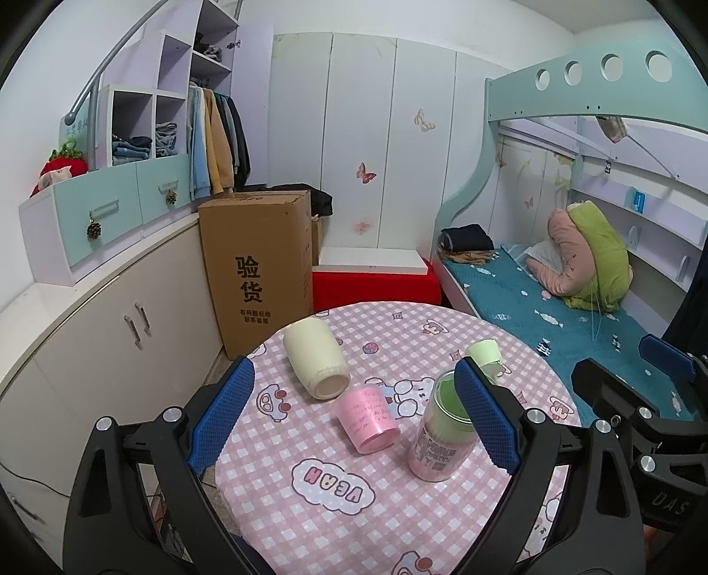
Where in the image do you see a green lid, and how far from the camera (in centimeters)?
[442, 431], 20.3 centimeters

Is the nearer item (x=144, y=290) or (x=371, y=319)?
(x=371, y=319)

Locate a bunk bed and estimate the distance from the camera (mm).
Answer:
(552, 319), 1042 mm

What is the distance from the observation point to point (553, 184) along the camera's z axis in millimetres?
1560

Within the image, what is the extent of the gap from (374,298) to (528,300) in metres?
0.854

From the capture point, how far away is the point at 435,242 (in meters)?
1.754

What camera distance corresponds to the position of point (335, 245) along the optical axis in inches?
70.75

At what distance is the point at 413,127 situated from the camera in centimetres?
145.0

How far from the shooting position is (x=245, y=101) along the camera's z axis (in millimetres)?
1260

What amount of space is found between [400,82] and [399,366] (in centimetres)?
164.4

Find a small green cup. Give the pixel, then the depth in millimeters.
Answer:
(482, 354), 378 millimeters

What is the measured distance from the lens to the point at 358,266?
60.49 inches

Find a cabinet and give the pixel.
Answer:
(111, 336)

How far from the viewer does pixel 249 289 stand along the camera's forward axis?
113.0cm

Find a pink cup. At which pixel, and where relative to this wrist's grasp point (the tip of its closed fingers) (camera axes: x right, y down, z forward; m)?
[367, 417], offset (0.014, 0.113, 0.146)

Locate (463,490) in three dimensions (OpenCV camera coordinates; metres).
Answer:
(0.127, 0.239, 0.229)

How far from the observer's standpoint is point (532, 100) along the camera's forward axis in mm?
868

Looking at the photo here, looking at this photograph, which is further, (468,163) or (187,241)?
(468,163)

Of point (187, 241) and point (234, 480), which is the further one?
point (187, 241)

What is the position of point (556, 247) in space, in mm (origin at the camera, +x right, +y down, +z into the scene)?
(1222, -221, 1305)

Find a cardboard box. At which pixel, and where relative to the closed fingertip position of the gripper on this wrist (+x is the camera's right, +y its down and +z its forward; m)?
[259,266], offset (-0.393, -0.111, 0.949)

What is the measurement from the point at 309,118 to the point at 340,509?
5.730 feet

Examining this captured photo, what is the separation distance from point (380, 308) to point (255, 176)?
1.344 m
